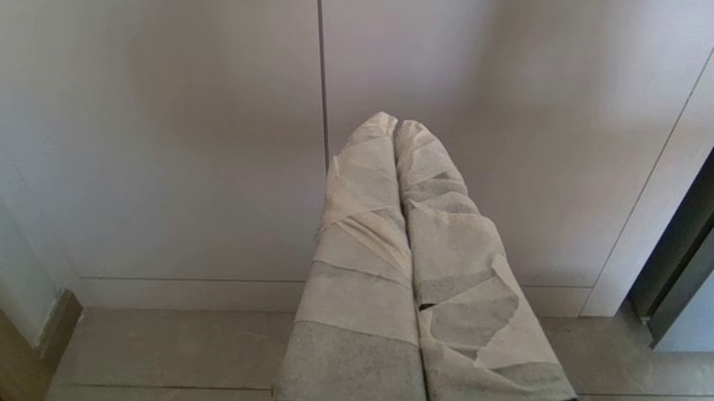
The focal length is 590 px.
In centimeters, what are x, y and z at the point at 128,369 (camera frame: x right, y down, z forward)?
(-40.5, 29.8, 105.4)

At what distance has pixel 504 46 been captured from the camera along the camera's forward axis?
2.279ft

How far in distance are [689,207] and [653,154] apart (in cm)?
17.1

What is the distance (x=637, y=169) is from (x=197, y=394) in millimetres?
788

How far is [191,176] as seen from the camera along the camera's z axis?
0.854 m

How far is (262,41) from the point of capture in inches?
26.97

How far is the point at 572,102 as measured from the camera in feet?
2.486

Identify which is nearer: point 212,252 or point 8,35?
point 8,35

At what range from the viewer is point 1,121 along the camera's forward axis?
30.04 inches

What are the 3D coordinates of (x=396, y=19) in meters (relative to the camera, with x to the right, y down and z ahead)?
(0.043, -0.205, 0.665)

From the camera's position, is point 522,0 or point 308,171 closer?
point 522,0

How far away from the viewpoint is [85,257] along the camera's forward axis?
998 mm

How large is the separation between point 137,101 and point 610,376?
0.896 metres

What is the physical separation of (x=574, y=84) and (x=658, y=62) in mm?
97

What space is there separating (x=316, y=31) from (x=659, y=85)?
1.404ft

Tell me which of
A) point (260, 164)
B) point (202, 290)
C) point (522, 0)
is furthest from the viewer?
point (202, 290)

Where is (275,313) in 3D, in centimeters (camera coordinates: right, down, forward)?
(-15.7, 21.2, 113.5)

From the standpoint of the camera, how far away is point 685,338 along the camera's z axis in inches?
41.39

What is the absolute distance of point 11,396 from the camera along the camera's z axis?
0.913 meters

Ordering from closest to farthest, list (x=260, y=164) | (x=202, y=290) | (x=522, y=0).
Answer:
(x=522, y=0), (x=260, y=164), (x=202, y=290)

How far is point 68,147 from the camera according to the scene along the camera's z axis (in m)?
0.803

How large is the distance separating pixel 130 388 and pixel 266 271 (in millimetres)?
309
